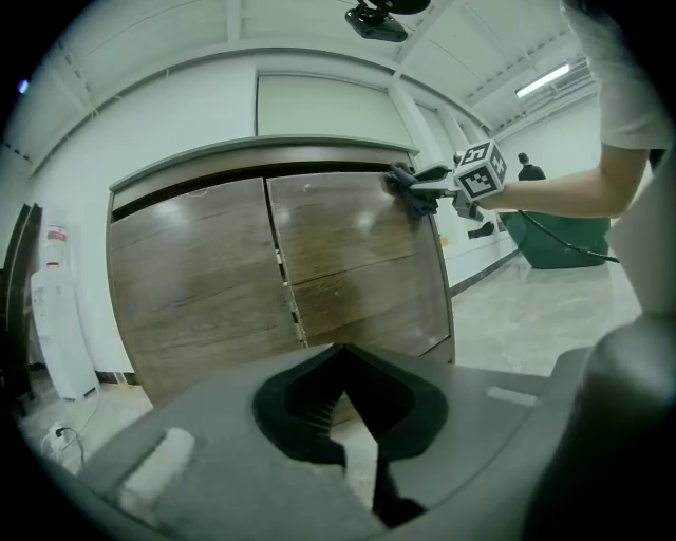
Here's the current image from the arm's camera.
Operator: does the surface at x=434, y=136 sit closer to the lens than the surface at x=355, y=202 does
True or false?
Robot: False.
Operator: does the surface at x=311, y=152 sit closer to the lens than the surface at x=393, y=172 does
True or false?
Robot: True.
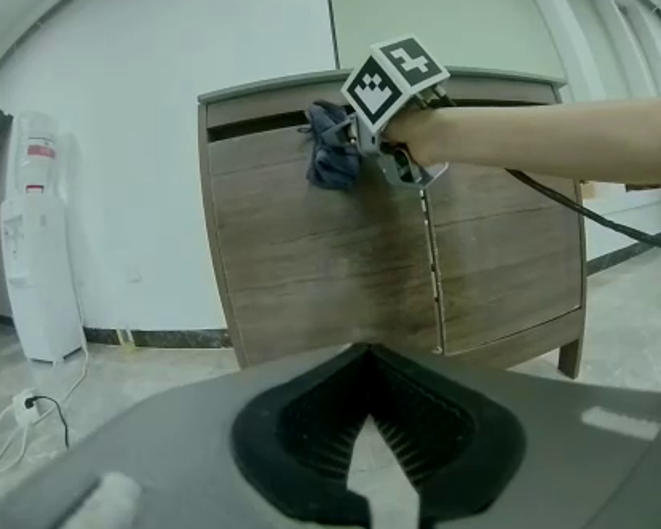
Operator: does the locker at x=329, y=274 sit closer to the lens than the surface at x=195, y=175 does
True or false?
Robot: True.
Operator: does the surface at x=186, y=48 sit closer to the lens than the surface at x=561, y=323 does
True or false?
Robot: False.
